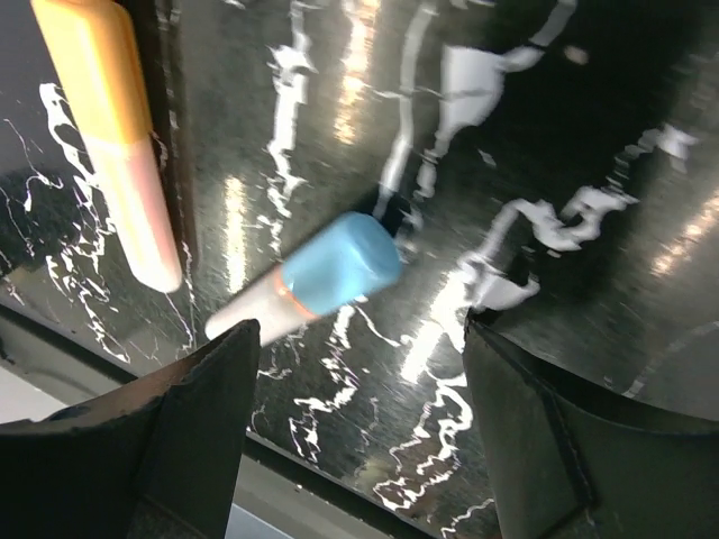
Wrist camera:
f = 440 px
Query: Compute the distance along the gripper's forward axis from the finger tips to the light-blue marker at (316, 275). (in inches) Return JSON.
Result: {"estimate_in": 0.3}
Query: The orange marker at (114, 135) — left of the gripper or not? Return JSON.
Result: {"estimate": true}
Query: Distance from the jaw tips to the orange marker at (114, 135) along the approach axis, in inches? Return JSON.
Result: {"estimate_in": 1.6}
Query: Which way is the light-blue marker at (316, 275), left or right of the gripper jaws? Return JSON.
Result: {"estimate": "left"}
